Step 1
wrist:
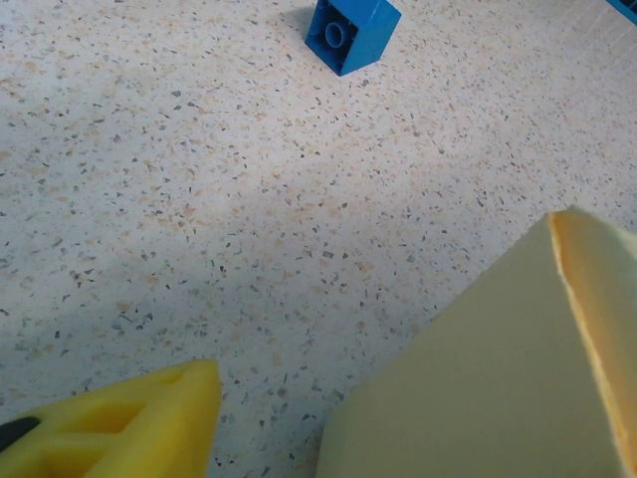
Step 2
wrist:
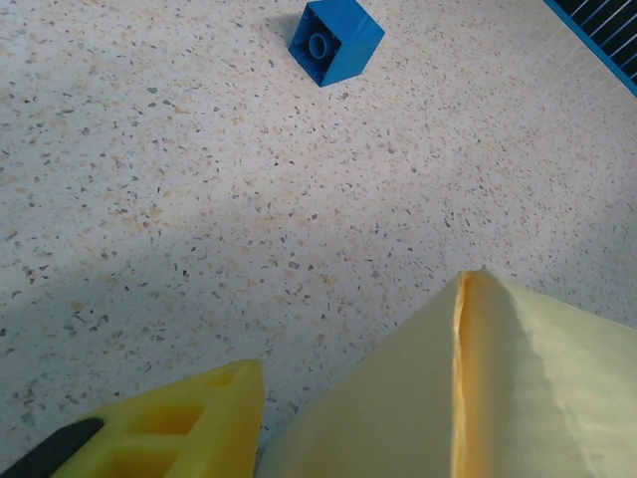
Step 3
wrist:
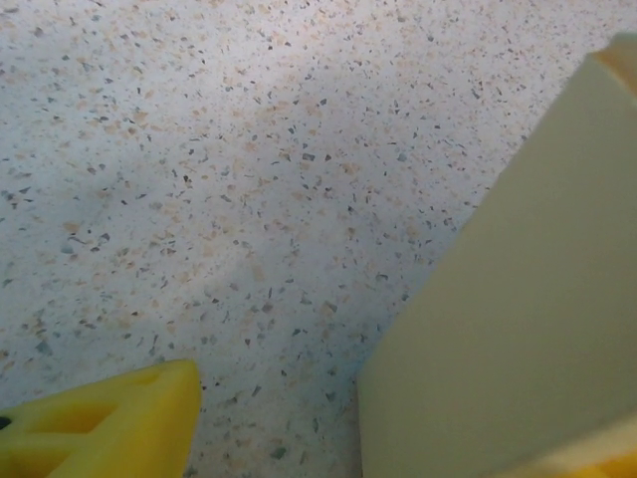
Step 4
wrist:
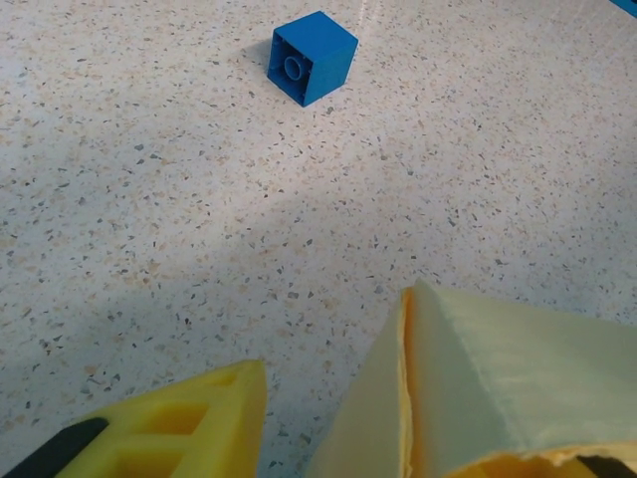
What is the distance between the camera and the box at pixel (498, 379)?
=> The depth is 59 mm.
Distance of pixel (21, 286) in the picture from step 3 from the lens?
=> The camera is 104 mm from pixel (21, 286) in the picture from step 3.
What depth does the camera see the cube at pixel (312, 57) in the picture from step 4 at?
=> It's 204 mm away.
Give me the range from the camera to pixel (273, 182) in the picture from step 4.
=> 197 mm or so.
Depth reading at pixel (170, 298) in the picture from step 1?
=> Close to 138 mm.
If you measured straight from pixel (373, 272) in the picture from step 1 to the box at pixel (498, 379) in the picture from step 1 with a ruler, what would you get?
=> 108 mm or so.
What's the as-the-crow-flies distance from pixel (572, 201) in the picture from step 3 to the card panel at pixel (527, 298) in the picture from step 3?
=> My estimate is 14 mm.
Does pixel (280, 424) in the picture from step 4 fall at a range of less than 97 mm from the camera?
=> Nope.
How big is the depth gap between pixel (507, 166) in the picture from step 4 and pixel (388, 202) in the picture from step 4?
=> That's about 35 mm.
